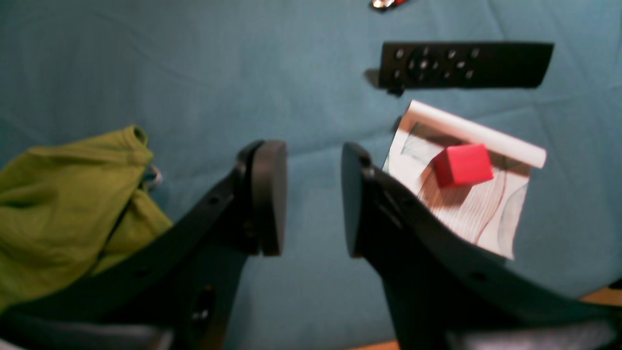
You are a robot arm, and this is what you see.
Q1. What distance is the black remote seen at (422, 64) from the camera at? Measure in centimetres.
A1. 24.3 centimetres

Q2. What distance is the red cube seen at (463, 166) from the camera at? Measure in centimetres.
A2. 20.9 centimetres

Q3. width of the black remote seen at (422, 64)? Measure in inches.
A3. 1.5 inches

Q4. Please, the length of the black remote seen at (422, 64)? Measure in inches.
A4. 6.0 inches

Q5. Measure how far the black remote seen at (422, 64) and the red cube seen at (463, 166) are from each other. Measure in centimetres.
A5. 10.2 centimetres

